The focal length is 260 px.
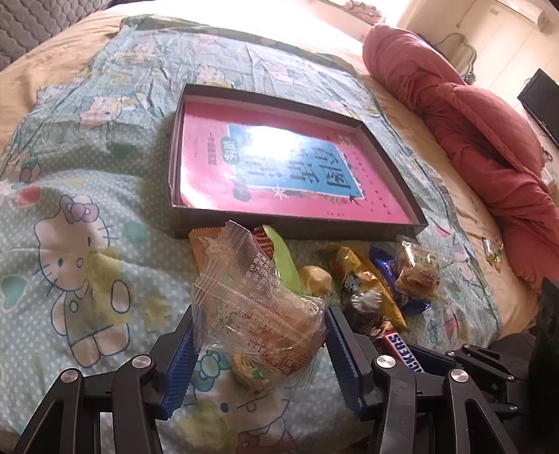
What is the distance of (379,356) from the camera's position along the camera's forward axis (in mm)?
76

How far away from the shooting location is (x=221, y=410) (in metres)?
0.132

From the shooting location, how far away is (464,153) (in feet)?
2.043

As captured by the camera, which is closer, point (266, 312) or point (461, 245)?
point (266, 312)

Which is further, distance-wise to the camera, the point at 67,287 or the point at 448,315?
the point at 448,315

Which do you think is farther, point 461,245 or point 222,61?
point 222,61

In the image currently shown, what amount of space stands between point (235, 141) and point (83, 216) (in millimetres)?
194

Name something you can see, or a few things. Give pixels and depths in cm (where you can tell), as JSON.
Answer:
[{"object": "red quilt", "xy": [482, 136]}, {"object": "cartoon-cat bedsheet", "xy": [61, 250], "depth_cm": 14.7}, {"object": "shallow dark box", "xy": [296, 229], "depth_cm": 23.0}, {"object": "pink book cover", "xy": [204, 157], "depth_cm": 26.0}, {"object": "clear-wrapped pastry", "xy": [259, 317]}]

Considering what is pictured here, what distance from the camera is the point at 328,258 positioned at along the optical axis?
238 mm

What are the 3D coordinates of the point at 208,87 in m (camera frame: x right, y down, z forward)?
(-0.093, -0.192, 0.310)

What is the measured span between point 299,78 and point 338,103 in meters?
0.104

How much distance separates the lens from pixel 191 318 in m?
0.093

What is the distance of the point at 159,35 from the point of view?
0.438 metres

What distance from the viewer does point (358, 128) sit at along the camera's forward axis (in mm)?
422

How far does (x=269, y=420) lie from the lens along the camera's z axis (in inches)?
5.46

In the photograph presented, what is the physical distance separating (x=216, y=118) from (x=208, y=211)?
0.600ft

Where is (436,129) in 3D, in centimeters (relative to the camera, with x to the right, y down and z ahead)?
(53.0, -33.7, 72.0)

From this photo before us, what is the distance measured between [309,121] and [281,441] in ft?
1.361
